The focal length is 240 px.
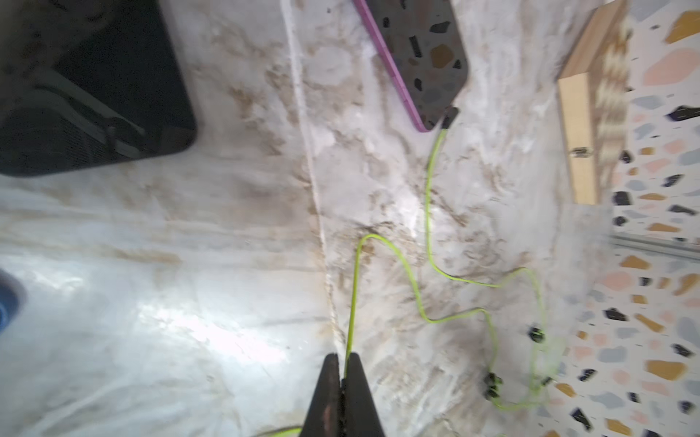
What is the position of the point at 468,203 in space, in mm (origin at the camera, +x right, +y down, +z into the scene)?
(129, -23, 258)

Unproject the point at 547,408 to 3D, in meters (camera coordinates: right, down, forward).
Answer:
(0.542, 0.455, 0.656)

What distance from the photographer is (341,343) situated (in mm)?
202

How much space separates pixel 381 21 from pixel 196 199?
0.484 feet

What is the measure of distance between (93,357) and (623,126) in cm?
67.1

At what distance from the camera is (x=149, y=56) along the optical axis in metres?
0.100

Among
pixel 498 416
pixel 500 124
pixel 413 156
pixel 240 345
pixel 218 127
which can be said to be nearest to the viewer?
pixel 218 127

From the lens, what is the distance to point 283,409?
183 millimetres

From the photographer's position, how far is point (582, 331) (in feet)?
2.237

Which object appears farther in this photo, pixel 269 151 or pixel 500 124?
pixel 500 124

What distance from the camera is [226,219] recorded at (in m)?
0.135

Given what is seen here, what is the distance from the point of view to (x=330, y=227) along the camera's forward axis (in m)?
0.172

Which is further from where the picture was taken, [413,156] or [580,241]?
[580,241]

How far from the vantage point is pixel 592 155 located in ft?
1.148

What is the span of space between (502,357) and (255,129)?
48.4 cm

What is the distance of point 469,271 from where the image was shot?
289 mm

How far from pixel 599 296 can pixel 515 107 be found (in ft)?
2.453

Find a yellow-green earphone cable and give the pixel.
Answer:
(354,294)
